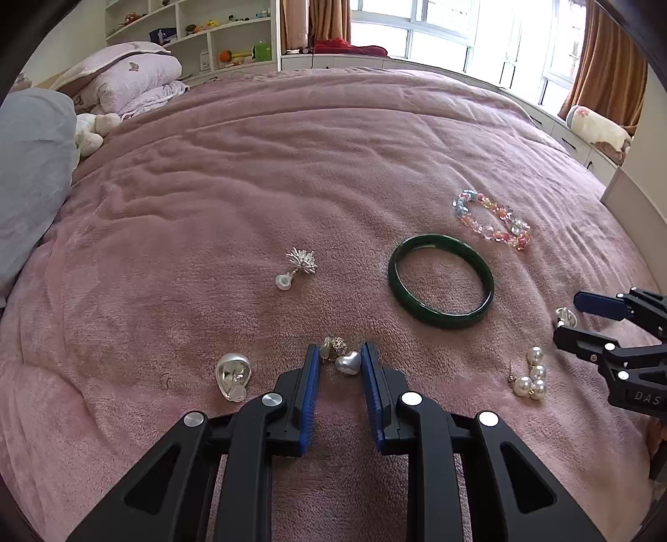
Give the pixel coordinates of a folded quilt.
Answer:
(134, 79)

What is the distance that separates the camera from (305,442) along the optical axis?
68mm

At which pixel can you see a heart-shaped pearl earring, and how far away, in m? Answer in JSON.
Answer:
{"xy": [349, 362], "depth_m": 0.118}

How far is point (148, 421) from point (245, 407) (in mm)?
77

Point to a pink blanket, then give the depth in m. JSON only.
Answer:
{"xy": [209, 188], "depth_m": 0.249}

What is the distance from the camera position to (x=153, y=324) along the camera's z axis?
13.1 centimetres

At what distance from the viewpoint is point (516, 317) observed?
14.0cm

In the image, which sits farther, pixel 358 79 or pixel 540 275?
pixel 358 79

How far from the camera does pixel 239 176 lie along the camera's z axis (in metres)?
0.259

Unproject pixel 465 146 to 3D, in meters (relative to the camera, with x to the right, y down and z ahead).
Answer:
(0.194, -0.213, 0.309)

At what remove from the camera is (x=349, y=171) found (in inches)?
9.55

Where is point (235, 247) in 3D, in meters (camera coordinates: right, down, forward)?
(-0.073, -0.030, 0.174)

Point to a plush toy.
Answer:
[94, 129]

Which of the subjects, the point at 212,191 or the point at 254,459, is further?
the point at 212,191

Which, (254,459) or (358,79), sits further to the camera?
(358,79)

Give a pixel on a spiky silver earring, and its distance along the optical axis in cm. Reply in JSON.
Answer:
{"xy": [300, 263], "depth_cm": 15.5}

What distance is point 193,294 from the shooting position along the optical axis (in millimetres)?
146

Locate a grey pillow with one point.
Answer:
[29, 175]

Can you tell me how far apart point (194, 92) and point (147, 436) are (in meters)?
1.277

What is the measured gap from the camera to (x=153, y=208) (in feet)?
0.774

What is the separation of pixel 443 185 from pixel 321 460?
0.251 m

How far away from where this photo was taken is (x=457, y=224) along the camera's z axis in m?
0.190

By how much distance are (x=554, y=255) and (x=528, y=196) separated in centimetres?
10.3
